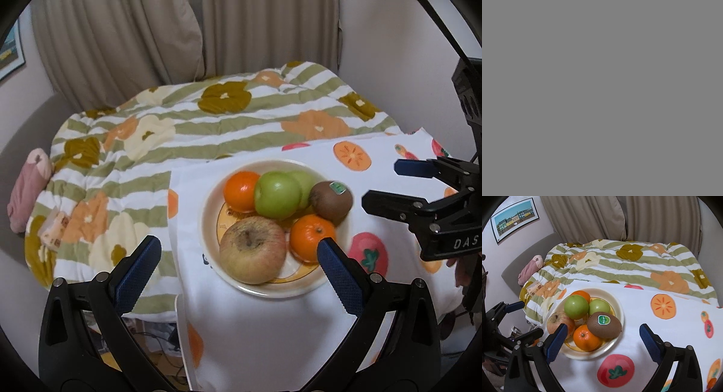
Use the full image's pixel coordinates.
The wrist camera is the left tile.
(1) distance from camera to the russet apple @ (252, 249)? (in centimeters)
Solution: approx. 16cm
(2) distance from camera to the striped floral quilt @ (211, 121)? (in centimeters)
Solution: approx. 74cm
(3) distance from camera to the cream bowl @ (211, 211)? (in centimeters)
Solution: approx. 25cm
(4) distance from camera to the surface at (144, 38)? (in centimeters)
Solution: approx. 74cm
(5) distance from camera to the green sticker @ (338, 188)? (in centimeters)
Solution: approx. 19cm
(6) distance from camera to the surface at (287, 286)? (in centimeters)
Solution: approx. 18cm
